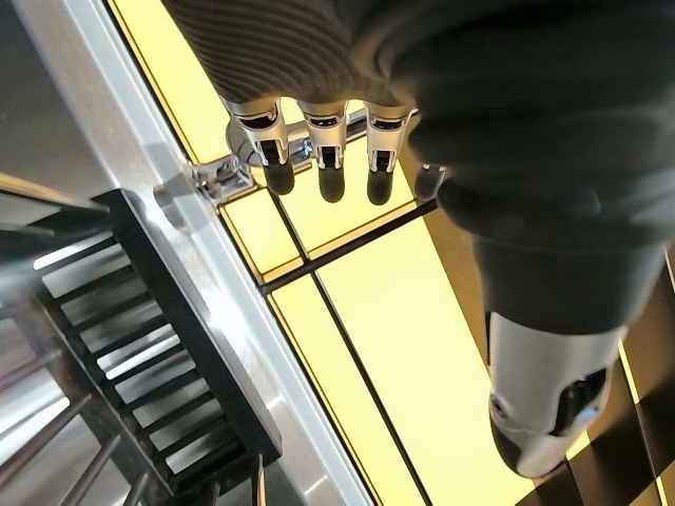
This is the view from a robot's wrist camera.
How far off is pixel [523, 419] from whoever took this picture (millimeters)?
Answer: 77 mm
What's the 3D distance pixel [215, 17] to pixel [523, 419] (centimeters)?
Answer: 10.9 cm
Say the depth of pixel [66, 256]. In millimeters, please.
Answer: 282 mm
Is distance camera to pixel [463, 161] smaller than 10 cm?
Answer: Yes
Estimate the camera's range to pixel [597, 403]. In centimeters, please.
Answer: 7.1 cm
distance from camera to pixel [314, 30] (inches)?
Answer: 2.5 in
